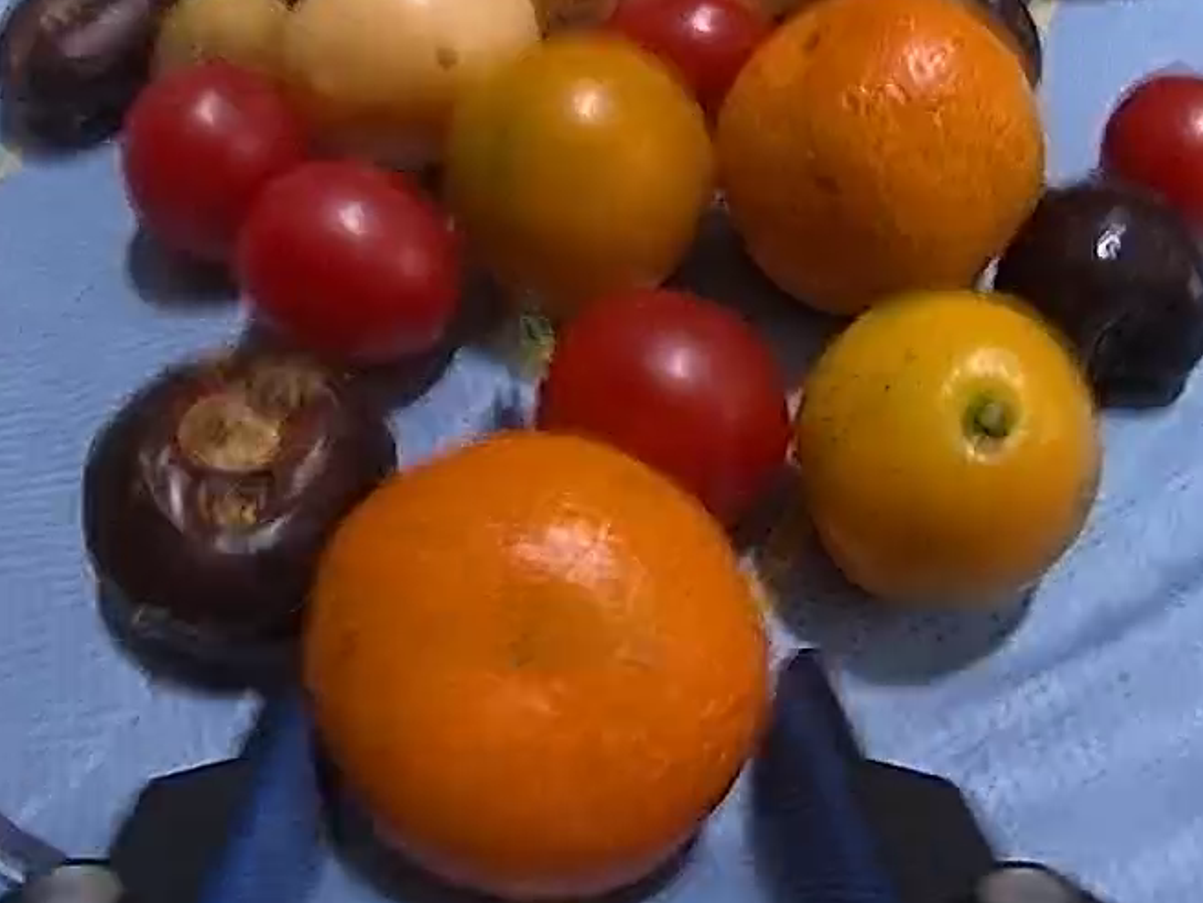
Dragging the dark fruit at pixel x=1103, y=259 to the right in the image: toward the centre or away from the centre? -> away from the centre
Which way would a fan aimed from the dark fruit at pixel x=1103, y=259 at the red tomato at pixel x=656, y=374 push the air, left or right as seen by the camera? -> left
